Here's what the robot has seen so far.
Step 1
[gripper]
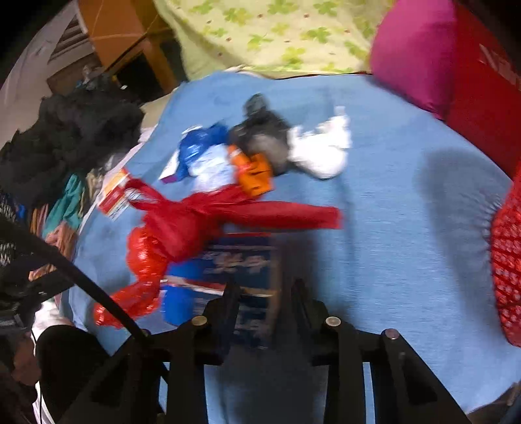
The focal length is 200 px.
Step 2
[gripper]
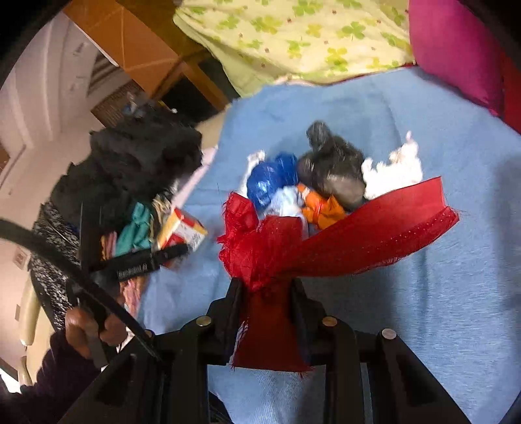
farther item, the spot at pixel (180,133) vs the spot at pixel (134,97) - the spot at pixel (134,97)
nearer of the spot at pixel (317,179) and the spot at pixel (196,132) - the spot at pixel (317,179)
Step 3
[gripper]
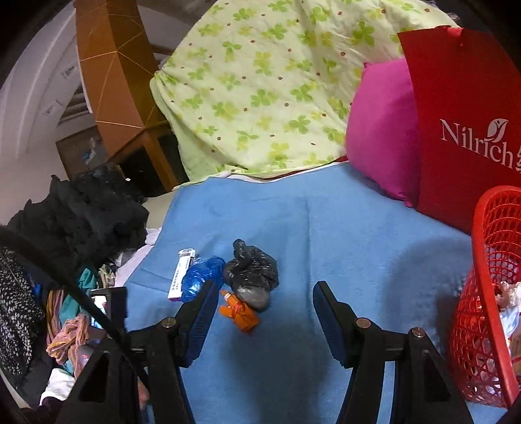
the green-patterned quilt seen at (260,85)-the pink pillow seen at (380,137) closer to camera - the pink pillow
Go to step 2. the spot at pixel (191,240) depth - 27.8 cm
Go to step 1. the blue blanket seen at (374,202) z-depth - 17.5 cm
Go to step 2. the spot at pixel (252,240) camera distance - 13.0 cm
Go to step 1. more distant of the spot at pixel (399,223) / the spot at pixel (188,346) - the spot at pixel (399,223)
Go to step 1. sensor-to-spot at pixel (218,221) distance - 17.9 cm
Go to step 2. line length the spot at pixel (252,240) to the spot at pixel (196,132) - 76.2 cm
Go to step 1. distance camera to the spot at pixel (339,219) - 17.4 cm
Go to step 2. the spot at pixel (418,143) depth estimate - 18.4 cm
